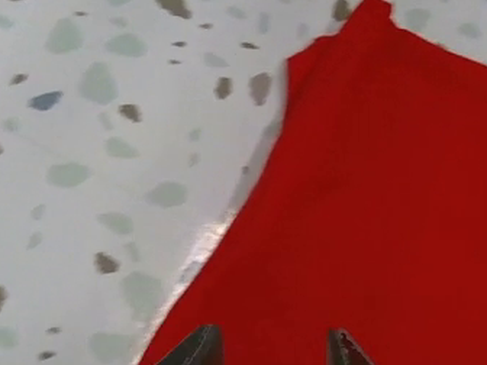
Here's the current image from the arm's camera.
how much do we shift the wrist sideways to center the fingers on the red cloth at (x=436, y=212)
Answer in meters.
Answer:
Right 0.083 meters
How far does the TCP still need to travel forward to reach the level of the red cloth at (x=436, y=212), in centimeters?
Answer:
14.2 centimeters
